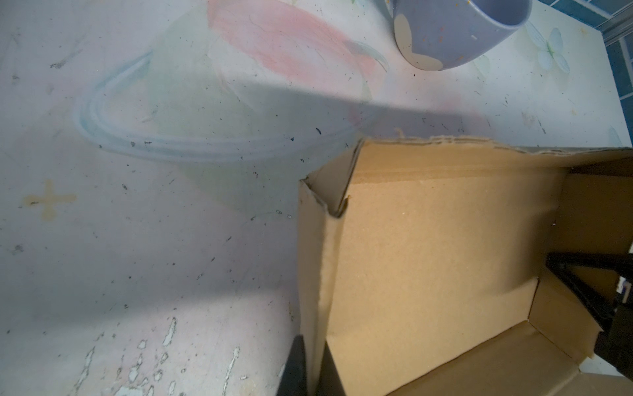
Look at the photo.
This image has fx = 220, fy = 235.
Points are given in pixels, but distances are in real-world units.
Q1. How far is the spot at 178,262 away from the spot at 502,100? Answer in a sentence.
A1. It's about 42.8 cm.

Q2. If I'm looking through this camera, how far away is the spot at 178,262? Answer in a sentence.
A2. That's 15.2 cm.

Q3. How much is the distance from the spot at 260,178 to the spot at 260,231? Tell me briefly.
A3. Roughly 4.0 cm in a straight line.

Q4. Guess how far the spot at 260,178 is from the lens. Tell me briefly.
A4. Looks like 17.9 cm.

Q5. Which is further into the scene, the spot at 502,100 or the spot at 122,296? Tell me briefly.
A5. The spot at 502,100, I'd say.

